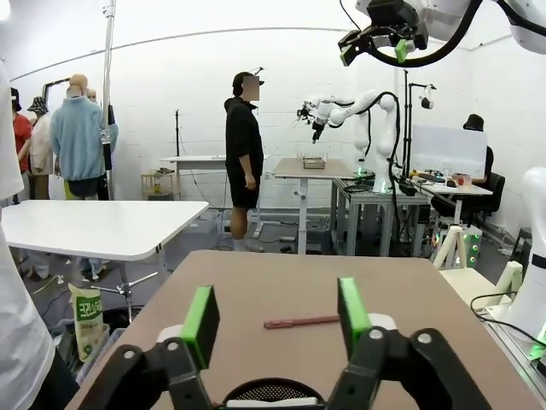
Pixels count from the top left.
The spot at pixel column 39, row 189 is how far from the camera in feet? approximately 8.9 feet
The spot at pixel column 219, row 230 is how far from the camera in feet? approximately 11.8 feet
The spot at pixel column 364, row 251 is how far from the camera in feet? approximately 8.1 feet
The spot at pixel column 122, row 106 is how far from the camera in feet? approximately 13.1 feet
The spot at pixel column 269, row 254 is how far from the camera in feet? approximately 2.4 feet
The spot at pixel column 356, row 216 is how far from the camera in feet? approximately 7.2 feet
